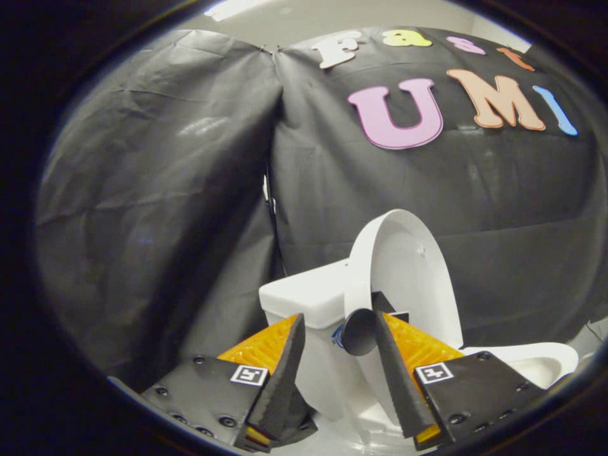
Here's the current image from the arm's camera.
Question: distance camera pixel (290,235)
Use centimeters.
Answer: Maybe 71 cm.

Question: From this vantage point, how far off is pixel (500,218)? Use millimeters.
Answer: Pixel (500,218) sits about 408 mm away.

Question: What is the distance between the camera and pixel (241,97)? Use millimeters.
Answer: About 578 mm from the camera.

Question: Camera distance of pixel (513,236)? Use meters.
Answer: It's roughly 0.39 m from the lens.

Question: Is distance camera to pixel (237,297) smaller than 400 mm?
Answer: No

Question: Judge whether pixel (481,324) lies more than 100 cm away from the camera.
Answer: No

